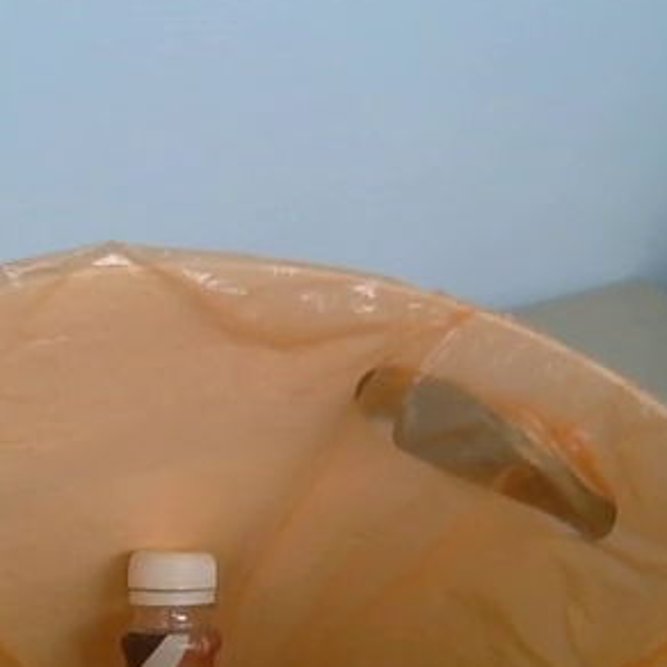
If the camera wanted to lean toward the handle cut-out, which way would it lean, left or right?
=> right
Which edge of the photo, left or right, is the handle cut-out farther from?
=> left
